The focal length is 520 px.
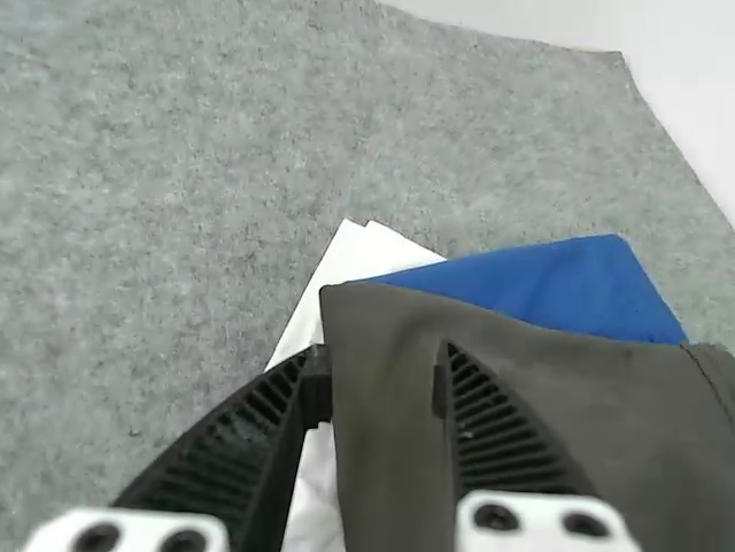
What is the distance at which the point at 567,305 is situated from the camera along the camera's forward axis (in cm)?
23.9

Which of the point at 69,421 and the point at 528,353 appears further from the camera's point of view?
the point at 528,353

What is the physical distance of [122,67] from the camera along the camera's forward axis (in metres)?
0.231

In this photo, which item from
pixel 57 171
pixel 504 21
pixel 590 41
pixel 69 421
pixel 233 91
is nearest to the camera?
pixel 69 421

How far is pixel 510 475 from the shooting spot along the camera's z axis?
0.276ft

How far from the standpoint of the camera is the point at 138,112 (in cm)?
22.4

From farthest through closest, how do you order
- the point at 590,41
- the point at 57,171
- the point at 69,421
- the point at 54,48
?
the point at 590,41
the point at 54,48
the point at 57,171
the point at 69,421

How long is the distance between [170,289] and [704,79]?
46.2cm

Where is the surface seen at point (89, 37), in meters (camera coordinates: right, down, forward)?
(-0.117, -0.103, 0.231)

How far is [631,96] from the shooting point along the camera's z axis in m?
0.455

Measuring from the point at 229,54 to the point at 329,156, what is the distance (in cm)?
7.2

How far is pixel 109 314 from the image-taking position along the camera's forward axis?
0.180 m

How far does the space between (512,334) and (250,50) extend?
0.193 meters

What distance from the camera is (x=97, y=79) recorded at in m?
0.222

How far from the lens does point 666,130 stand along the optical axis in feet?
1.508

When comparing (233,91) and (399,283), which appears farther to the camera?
(233,91)

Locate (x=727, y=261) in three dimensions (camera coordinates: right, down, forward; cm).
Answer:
(28.0, -0.8, 39.4)

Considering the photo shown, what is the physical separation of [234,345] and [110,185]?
79 millimetres

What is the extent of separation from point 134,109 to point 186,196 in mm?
46

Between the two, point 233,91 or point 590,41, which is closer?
point 233,91

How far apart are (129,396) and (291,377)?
82mm

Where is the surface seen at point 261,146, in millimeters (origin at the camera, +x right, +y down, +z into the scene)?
(-44, -58, 245)

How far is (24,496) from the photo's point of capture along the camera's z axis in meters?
0.147
